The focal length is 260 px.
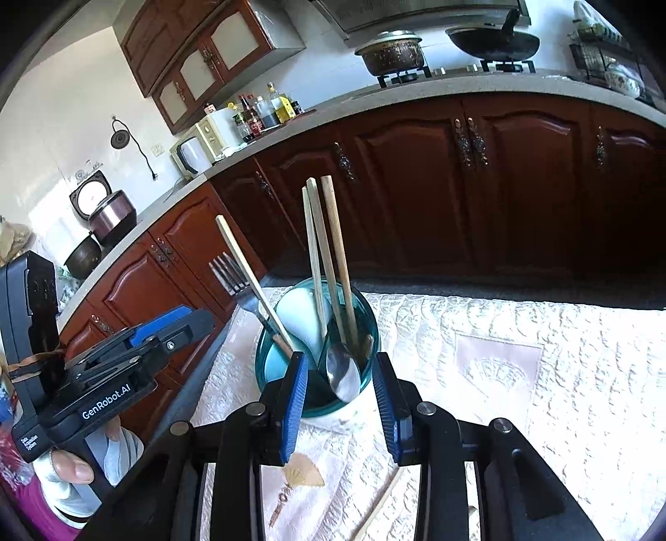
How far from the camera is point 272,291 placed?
1.411ft

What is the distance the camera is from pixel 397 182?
2.512 ft

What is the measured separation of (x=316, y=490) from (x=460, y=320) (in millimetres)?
247

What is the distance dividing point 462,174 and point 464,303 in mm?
576

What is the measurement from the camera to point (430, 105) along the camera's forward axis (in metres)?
0.523

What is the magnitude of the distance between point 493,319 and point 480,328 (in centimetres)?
1.8

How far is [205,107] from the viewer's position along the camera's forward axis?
104.9cm

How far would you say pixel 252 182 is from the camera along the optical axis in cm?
102.4

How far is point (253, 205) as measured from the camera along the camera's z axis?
1.141 m

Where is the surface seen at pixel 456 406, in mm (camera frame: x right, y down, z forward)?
(128, 117, 232)

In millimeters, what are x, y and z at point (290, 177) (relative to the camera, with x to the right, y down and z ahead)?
(-180, -470, 932)

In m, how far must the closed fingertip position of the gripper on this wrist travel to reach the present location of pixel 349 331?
0.109

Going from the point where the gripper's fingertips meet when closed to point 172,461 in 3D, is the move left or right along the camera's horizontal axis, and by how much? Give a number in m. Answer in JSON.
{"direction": "left", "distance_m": 0.049}

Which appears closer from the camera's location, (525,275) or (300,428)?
(300,428)

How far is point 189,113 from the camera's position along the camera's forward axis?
3.641ft

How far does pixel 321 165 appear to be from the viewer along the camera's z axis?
839mm

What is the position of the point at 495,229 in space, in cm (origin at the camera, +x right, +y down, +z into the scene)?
(52.8, -22.2, 71.4)

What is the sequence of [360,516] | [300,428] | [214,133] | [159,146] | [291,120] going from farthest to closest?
[159,146] > [214,133] > [291,120] > [300,428] > [360,516]

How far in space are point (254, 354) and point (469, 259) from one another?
822 millimetres

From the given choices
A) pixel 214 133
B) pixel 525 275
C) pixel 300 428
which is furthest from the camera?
pixel 214 133

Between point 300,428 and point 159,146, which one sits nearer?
point 300,428

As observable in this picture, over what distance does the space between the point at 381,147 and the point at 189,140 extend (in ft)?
3.524

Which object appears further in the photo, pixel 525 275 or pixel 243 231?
pixel 243 231

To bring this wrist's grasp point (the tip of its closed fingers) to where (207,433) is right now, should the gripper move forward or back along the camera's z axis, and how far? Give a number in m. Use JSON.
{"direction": "back", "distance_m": 0.058}

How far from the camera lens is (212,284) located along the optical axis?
1.234 meters

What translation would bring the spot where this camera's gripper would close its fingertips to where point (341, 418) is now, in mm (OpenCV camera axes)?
(4, 62, 62)

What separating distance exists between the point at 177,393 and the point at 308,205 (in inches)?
52.44
